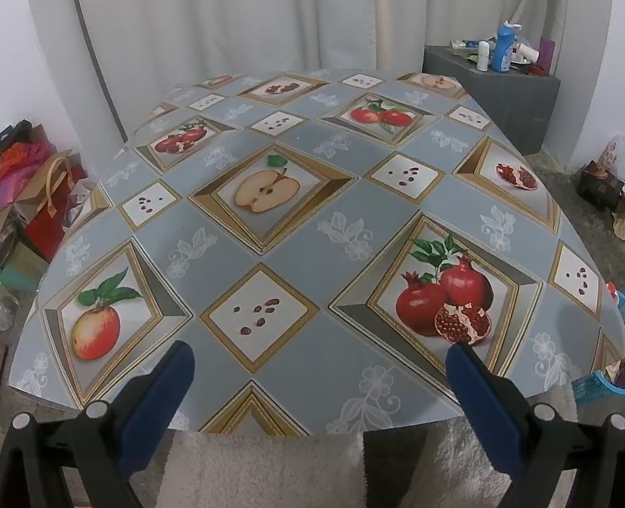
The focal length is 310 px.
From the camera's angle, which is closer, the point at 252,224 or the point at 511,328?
the point at 511,328

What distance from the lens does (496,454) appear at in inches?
2.43

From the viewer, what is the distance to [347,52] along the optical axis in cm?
95.1

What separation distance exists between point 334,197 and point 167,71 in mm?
1119

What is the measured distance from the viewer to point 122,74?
0.943 m

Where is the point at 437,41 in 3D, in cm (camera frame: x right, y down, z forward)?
(47.7, -82.2, 92.2)

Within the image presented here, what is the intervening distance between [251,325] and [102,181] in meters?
0.337

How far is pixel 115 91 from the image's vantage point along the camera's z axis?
996mm

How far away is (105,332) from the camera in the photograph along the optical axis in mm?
213

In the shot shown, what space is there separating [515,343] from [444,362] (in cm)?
5.8

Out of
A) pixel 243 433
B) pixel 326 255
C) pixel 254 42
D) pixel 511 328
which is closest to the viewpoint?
pixel 243 433

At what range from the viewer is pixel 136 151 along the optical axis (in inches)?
16.04

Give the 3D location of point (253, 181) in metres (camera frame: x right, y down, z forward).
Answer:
(-0.061, -0.076, 0.315)

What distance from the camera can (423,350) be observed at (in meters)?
0.188

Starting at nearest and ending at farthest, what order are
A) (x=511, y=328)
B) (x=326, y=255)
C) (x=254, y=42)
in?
(x=511, y=328)
(x=326, y=255)
(x=254, y=42)

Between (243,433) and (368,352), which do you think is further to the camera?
(368,352)

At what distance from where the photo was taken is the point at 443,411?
0.158 meters

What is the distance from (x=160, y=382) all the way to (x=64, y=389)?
0.652 ft

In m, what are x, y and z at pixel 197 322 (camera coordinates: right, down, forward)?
(-0.085, 0.050, 0.216)

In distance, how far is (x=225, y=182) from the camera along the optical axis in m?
0.320

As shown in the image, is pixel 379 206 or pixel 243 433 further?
pixel 379 206

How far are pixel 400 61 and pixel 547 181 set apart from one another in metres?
0.758

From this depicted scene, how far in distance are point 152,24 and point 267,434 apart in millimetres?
1293
